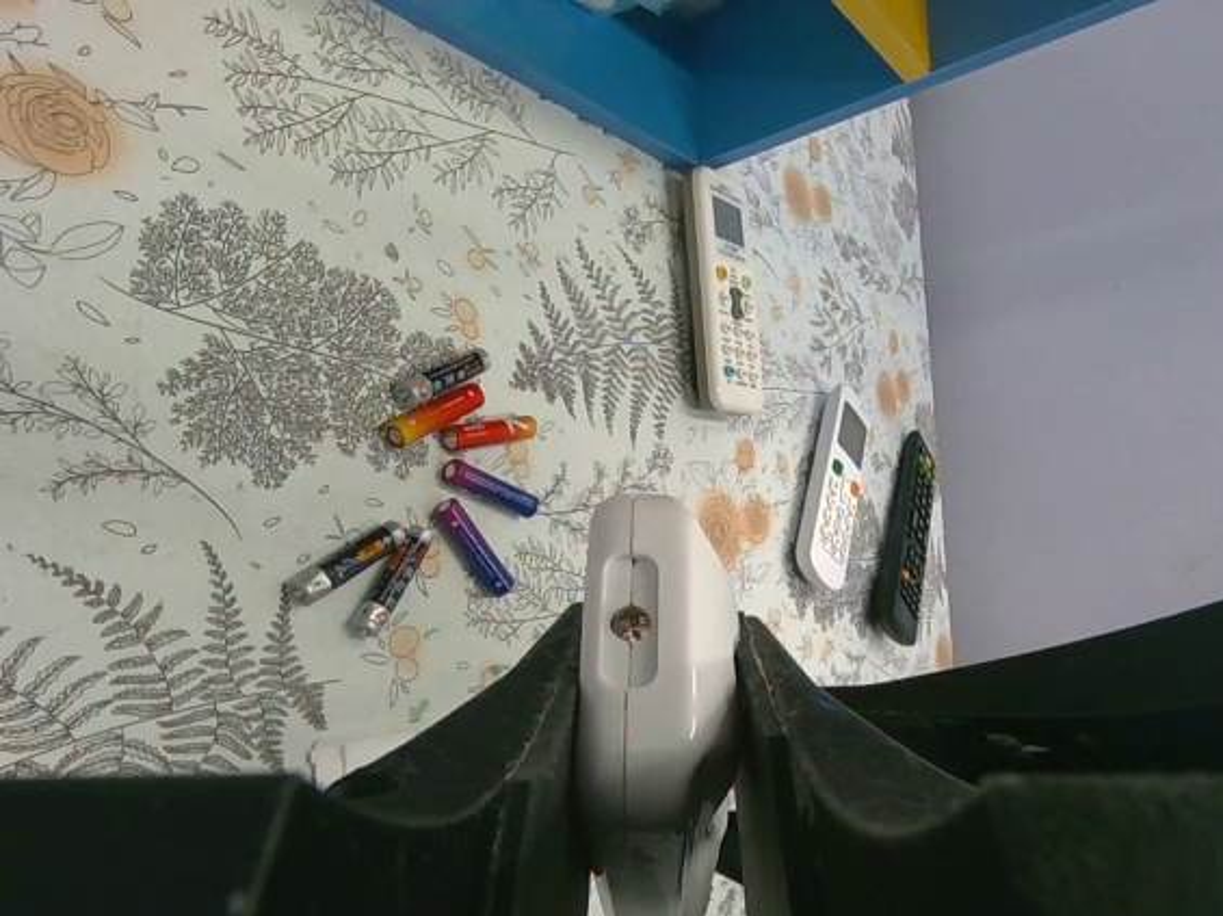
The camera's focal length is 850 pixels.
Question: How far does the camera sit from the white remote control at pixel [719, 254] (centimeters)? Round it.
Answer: I'd estimate 45 cm.

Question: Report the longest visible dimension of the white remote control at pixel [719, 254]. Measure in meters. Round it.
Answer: close to 0.13 m

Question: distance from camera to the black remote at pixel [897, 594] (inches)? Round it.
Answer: The camera is 24 in from the black remote at pixel [897, 594].

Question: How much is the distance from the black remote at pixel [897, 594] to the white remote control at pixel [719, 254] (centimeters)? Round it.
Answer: Straight line: 29 cm.

